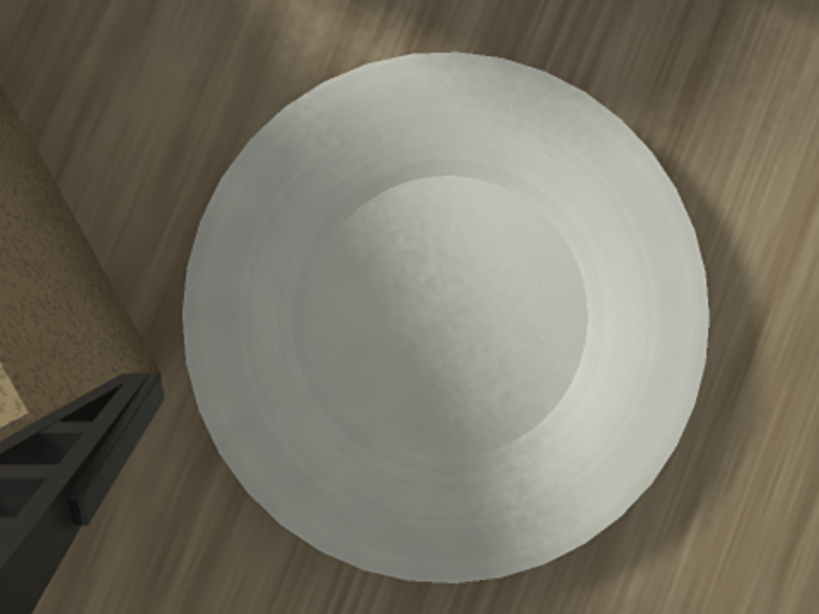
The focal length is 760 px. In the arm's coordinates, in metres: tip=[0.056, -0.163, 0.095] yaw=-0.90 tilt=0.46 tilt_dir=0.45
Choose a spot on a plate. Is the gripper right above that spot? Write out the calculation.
Plate: pixel (446, 318)
Spot straight below the gripper: (442, 355)
Error right in the image ≈ 0.002 m
Error up in the image ≈ 0.012 m
Image right, in the arm's axes = (cos(yaw), sin(yaw)) = (cos(-0.90), sin(-0.90)) = (0.622, -0.783)
Image up, in the arm's axes = (-sin(yaw), cos(yaw)) = (0.783, 0.622)
Move = error right * image right + error up * image up = 0.002 * (0.622, -0.783) + 0.012 * (0.783, 0.622) = (0.011, 0.006) m
Goal = tip + move = (0.056, -0.163) + (0.011, 0.006) = (0.067, -0.157) m
Length of the move = sqrt(0.011^2 + 0.006^2) = 0.013 m
Lined up (within 0.02 m)? 0.013 < 0.02, so yes
